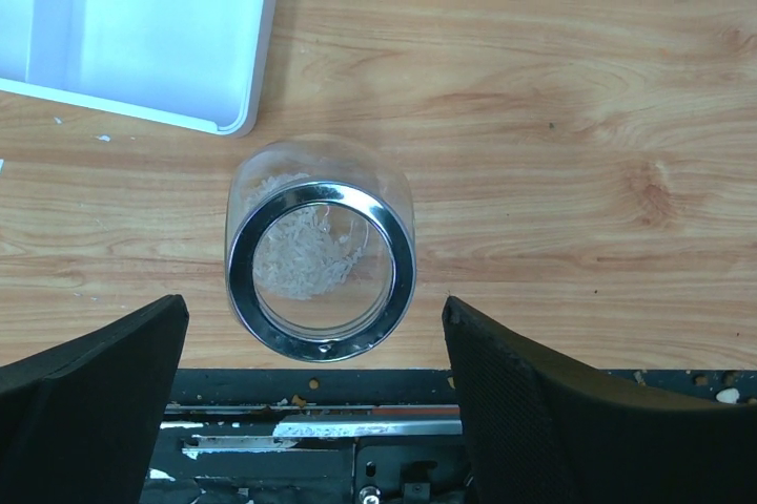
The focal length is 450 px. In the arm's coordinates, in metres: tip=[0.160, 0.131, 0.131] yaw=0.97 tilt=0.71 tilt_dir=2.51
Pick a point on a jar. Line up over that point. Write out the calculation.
Jar: pixel (321, 235)
Where the gripper would land: (313, 253)
Gap right in the picture: about 0.004 m
Gap up in the picture: about 0.010 m
Picture right, in the arm's axes = (cos(yaw), sin(yaw)) = (cos(0.97), sin(0.97)) = (0.565, 0.825)
Picture up, in the arm's axes = (-sin(yaw), cos(yaw)) = (-0.825, 0.565)
Move = gap right * picture right + gap up * picture up = 0.004 * (0.565, 0.825) + 0.010 * (-0.825, 0.565) = (-0.006, 0.009) m
New position = tip + move = (0.160, 0.131) + (-0.006, 0.009) = (0.154, 0.140) m
Length of the move = sqrt((-0.006)^2 + 0.009^2) = 0.011 m
Lined up to begin with (within 0.02 m)? 0.011 < 0.02, so yes
